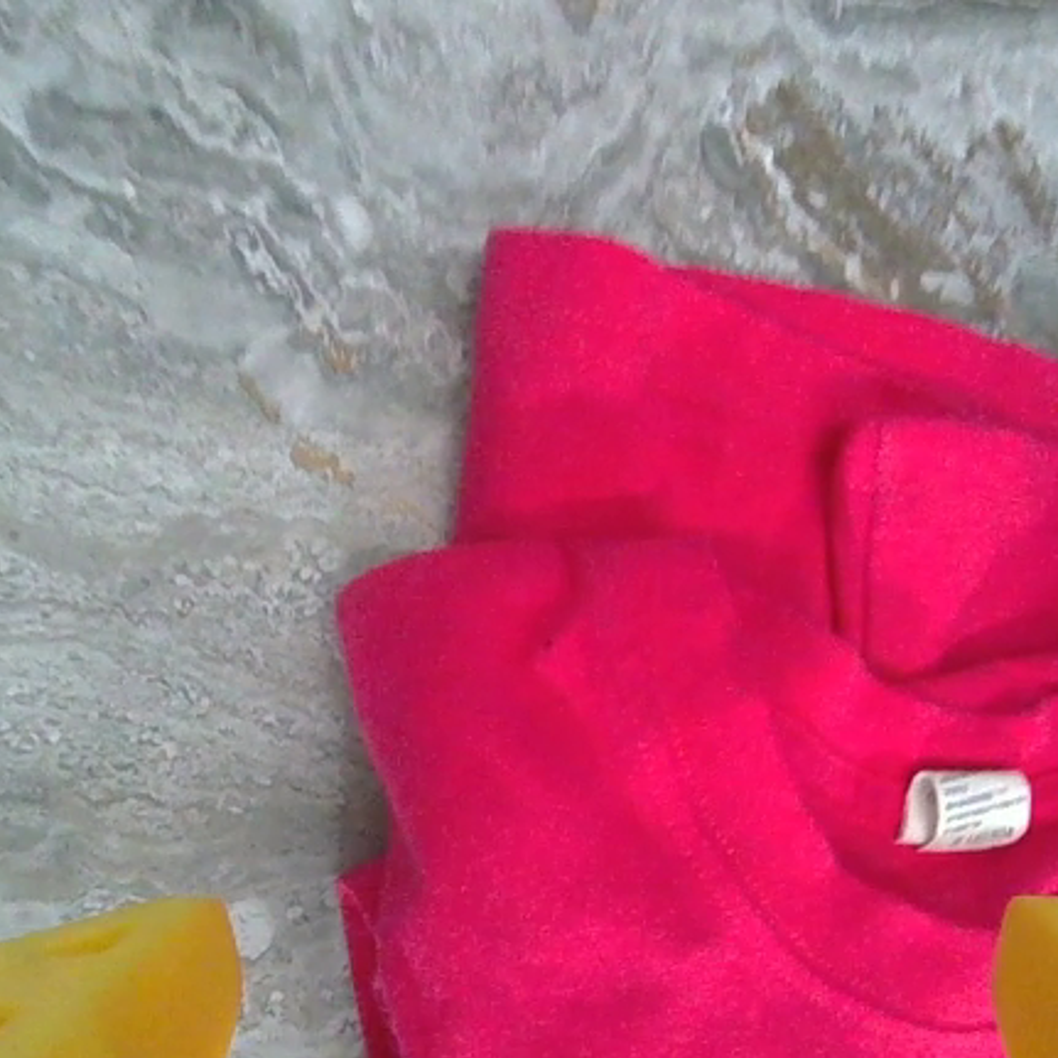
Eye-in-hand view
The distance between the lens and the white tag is twenty centimetres.
